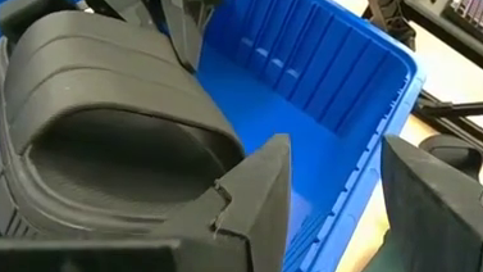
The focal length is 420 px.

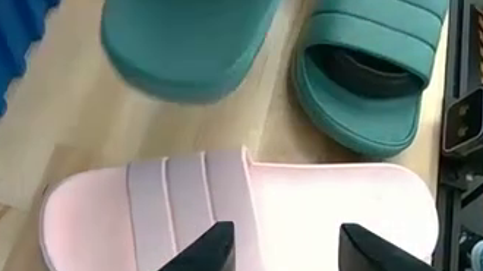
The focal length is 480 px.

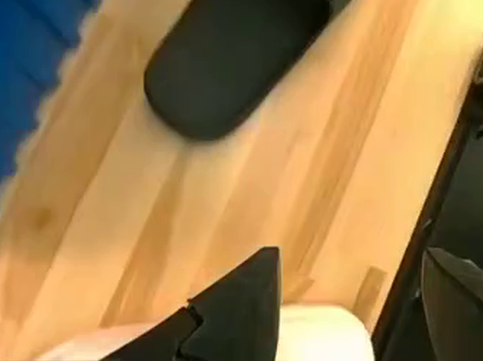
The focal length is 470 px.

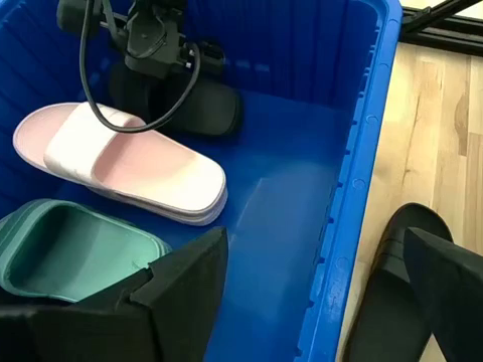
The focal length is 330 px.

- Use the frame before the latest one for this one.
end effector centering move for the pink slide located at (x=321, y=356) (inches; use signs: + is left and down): +0.1, +6.6
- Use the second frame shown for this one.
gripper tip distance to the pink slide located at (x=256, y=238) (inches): 5.7
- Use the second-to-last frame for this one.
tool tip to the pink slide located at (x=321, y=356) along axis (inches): 6.7
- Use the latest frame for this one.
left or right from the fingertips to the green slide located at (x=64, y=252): left
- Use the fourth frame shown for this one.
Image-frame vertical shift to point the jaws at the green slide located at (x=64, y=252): down
